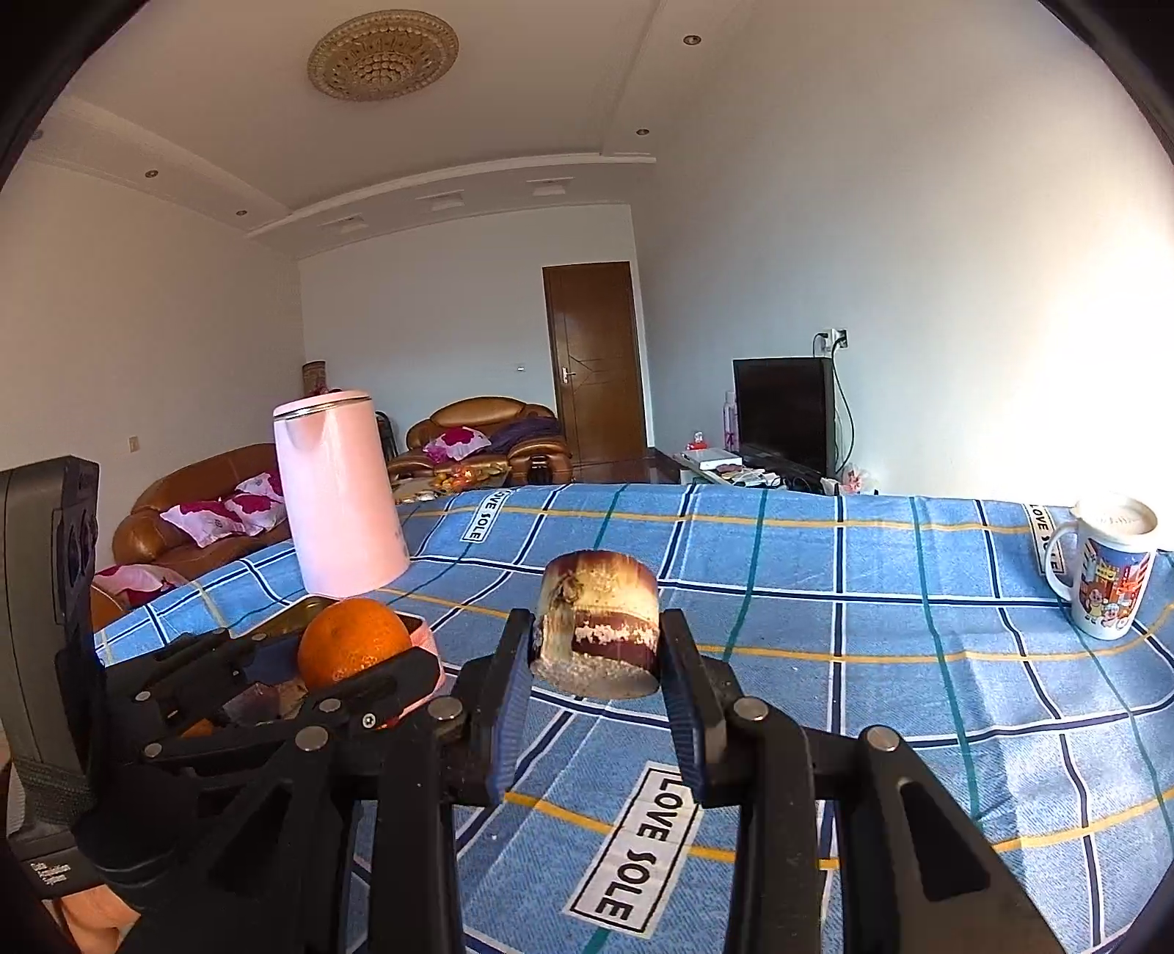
The real-world width of the short brown cylinder at x=596, y=627 is close to 3 cm.
Given the blue checked cloth at x=910, y=614 and the orange at x=352, y=634, the farther one from the lens is the blue checked cloth.
Going straight from the short brown cylinder at x=596, y=627 to the blue checked cloth at x=910, y=614 covers 31 cm.
